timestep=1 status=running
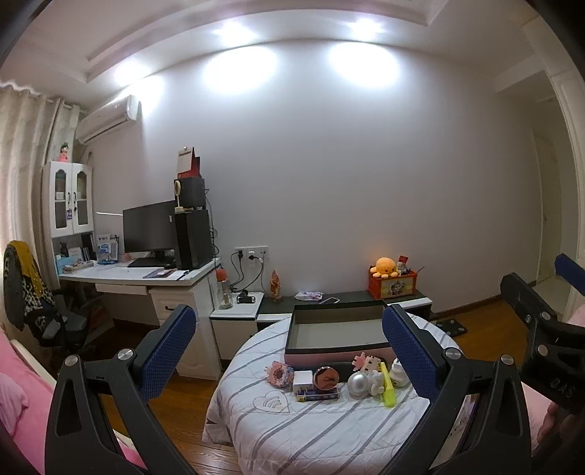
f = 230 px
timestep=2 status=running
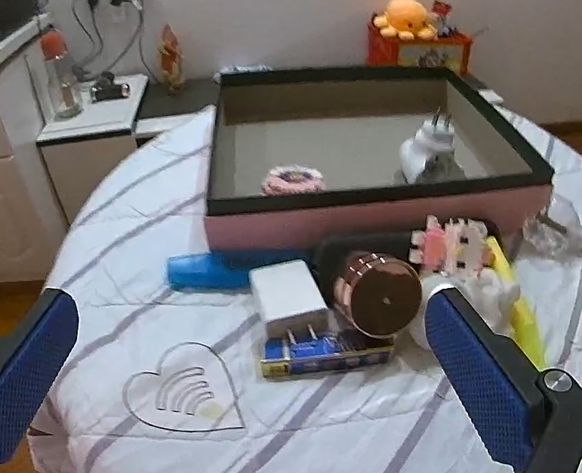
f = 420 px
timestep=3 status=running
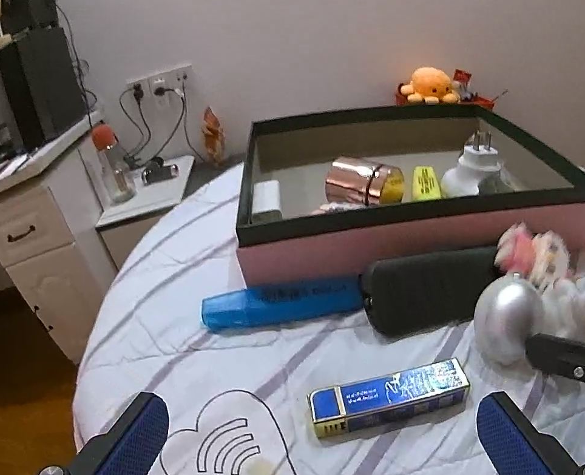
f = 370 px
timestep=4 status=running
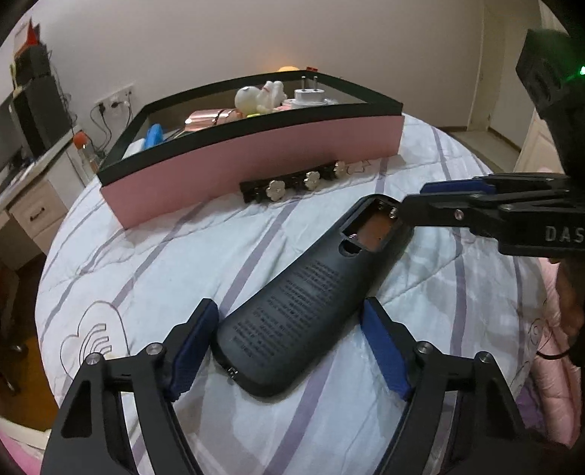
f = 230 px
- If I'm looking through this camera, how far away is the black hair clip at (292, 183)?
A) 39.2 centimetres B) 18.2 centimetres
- B)
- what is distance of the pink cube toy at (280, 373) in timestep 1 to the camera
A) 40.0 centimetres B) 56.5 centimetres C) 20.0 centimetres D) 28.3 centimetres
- A)
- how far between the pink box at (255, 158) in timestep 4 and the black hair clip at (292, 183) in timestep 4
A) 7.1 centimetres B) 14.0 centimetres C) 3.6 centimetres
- C)
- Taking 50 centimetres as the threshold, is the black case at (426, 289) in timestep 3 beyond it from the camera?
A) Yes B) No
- B)
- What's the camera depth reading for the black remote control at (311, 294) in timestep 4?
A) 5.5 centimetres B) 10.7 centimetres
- B)
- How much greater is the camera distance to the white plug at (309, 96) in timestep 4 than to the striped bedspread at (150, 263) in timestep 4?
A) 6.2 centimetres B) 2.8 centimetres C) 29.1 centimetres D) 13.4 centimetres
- A)
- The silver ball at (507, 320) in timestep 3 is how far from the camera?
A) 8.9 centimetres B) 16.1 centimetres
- B)
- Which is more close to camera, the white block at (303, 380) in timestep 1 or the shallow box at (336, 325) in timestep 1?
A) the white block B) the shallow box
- A)
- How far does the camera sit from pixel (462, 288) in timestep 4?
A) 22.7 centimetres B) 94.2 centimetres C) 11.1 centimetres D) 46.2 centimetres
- C)
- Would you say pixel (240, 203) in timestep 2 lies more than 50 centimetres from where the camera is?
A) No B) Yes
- A)
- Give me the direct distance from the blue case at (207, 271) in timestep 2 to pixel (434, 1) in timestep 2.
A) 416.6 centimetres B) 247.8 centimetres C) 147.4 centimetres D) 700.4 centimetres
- C)
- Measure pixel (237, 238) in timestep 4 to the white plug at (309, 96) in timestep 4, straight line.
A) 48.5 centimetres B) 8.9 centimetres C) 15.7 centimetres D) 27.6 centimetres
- C)
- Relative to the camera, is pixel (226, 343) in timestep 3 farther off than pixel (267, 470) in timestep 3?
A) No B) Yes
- B)
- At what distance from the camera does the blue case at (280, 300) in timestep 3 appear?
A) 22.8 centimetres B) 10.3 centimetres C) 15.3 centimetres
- A)
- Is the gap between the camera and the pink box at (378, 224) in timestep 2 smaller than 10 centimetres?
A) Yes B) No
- B)
